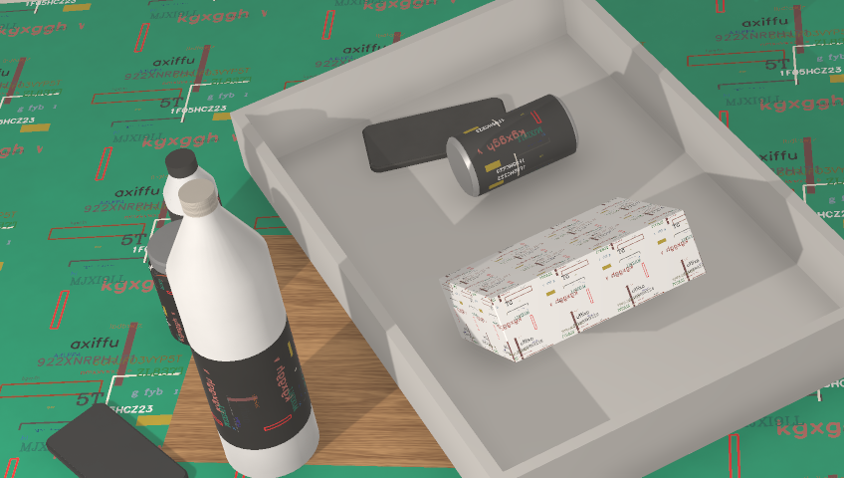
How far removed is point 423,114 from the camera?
215.9cm

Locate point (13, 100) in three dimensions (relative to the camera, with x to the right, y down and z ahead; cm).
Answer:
(-46.4, -15.8, 230.6)

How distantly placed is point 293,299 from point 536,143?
0.290 metres

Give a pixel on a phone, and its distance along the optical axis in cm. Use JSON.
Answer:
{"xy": [423, 133], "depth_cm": 213.5}

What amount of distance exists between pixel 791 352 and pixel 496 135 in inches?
16.38

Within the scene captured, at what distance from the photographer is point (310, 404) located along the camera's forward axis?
1.825 meters

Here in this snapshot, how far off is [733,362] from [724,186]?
1.009 feet

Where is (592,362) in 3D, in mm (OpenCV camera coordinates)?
(157, 114, 1870)

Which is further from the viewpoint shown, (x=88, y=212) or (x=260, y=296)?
(x=88, y=212)

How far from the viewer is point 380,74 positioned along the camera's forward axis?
2.152 metres

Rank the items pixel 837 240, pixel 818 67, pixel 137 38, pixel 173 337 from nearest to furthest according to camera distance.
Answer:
pixel 837 240
pixel 173 337
pixel 818 67
pixel 137 38

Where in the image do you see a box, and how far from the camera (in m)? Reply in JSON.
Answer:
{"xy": [571, 277], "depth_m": 1.782}

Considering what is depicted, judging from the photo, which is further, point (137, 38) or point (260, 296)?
point (137, 38)

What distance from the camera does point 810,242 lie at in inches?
73.78

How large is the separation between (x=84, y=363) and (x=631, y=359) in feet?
1.749

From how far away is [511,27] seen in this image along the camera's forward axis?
219.5 cm

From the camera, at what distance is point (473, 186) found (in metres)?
2.029

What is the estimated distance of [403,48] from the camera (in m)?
2.145

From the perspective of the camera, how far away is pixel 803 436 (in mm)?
1772
